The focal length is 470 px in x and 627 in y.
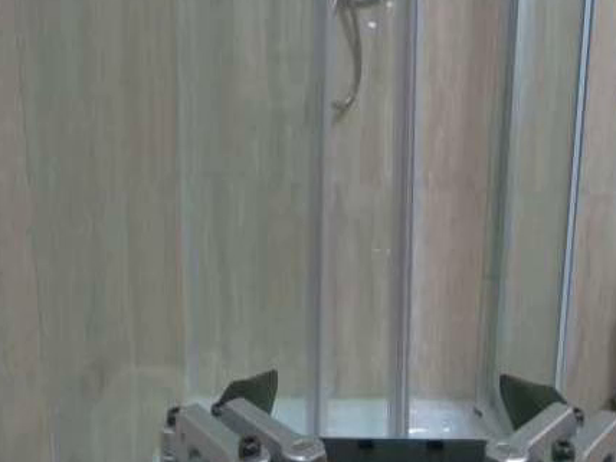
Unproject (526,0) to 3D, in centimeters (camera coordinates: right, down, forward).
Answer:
(51.5, -41.0, 104.9)

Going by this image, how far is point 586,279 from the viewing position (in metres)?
1.203

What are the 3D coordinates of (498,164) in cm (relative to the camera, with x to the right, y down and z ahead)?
(48.9, -12.9, 115.2)

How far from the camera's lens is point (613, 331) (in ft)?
3.972

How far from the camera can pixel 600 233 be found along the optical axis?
3.898ft

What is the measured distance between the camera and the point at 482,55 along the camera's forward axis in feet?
3.763

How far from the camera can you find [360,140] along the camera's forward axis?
0.586 meters

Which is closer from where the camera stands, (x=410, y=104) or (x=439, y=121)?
(x=410, y=104)

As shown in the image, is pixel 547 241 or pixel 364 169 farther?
pixel 547 241

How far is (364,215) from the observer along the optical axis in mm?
497

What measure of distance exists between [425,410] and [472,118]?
59.1 cm

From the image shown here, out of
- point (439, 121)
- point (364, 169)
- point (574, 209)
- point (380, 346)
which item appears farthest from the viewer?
point (439, 121)

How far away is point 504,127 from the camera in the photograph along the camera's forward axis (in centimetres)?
112.8

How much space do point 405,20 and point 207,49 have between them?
50.7 centimetres

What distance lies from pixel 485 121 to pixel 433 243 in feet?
0.894

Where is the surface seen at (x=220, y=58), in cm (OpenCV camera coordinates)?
(-14.9, -22.7, 84.4)

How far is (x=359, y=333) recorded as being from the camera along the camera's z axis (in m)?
0.485

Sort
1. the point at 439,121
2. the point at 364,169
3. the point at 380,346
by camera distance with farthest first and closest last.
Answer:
the point at 439,121, the point at 364,169, the point at 380,346

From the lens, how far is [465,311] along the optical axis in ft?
3.977

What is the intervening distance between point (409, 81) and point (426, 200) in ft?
2.456

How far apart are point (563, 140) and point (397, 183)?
536 millimetres

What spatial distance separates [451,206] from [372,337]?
792 millimetres
